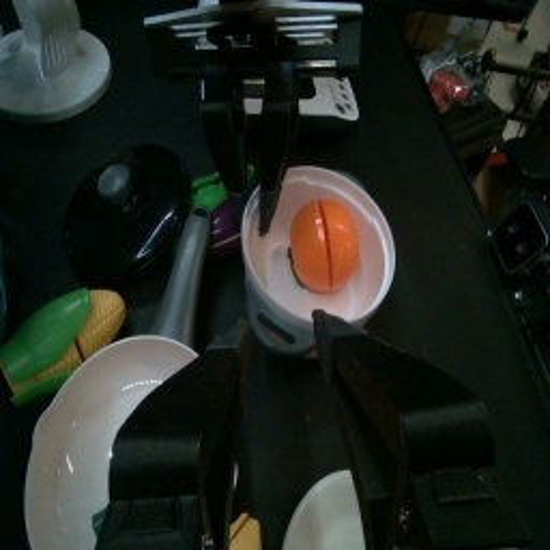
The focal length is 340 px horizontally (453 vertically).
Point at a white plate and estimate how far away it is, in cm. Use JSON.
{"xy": [97, 452], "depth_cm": 22.4}
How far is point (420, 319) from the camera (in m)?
0.320
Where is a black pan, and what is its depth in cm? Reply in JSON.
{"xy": [119, 205], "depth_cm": 28.5}
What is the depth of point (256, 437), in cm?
25.7
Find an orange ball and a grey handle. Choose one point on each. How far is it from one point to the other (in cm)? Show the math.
Orange ball: pixel (323, 241), depth ≈ 27.5 cm
Grey handle: pixel (183, 269), depth ≈ 26.2 cm
Difference in the image plane ≈ 11.2 cm
Depth difference = 27.5 - 26.2 = 1.3 cm
Distance = √(difference in the image plane² + depth difference²) = √(11.2² + 1.3²) = 11.3 cm
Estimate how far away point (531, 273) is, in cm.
34.2
